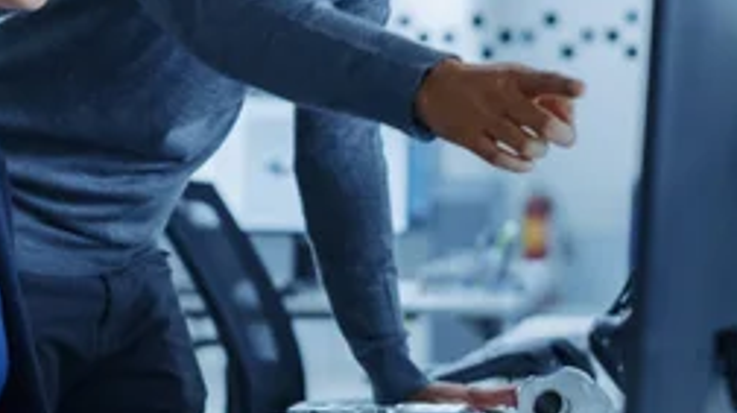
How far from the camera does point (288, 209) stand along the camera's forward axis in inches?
202

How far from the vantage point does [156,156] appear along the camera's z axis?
228 centimetres

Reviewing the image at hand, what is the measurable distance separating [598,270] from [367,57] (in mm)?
5113

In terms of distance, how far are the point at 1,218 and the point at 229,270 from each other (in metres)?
1.85

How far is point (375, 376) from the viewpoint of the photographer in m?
2.46

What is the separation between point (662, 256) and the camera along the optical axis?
3.69 feet

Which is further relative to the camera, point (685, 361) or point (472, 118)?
point (472, 118)

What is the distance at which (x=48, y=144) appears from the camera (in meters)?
2.27

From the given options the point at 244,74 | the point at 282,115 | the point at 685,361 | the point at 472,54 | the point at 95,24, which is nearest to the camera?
the point at 685,361

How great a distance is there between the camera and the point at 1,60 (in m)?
2.28

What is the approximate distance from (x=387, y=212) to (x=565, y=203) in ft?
13.8

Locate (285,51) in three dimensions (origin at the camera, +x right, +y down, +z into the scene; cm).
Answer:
(-7, -13, 168)

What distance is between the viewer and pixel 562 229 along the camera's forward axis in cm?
668

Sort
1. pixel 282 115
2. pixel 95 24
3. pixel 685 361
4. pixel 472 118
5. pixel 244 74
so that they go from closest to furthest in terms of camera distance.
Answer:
pixel 685 361, pixel 472 118, pixel 244 74, pixel 95 24, pixel 282 115

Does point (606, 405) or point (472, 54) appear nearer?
point (606, 405)

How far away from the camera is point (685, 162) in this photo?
1.14 m

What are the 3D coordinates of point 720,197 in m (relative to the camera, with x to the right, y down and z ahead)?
(0.20, -0.01, 1.19)

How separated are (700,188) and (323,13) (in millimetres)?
600

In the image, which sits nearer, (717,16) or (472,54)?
(717,16)

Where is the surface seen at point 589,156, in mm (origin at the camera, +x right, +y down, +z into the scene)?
(718, -162, 6714)

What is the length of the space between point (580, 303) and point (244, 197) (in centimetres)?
166

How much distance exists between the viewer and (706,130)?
3.82ft

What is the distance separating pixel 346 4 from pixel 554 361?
1.64 feet
